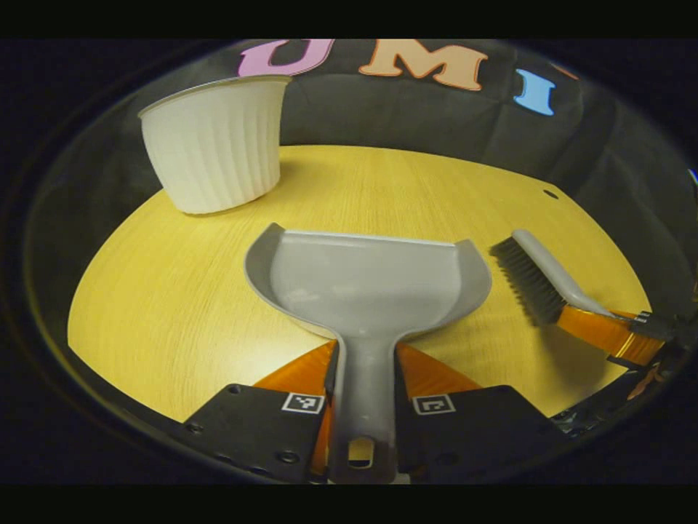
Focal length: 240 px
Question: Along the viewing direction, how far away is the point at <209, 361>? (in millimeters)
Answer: 151

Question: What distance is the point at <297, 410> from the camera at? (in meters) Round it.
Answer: 0.07

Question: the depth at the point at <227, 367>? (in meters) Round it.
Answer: 0.15

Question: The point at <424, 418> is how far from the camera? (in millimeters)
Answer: 59

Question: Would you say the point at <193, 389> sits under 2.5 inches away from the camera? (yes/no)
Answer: No.

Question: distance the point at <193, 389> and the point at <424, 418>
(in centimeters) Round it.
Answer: 18

